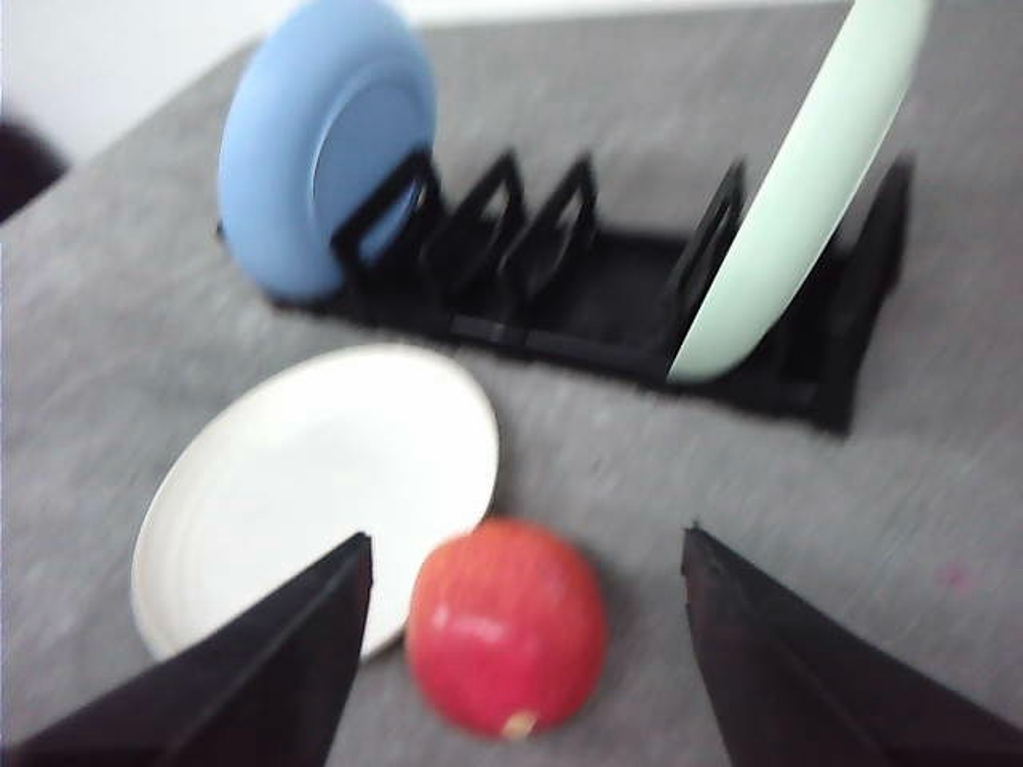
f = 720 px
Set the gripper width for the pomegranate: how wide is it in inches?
about 2.9 inches
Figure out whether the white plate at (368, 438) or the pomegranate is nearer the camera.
the pomegranate
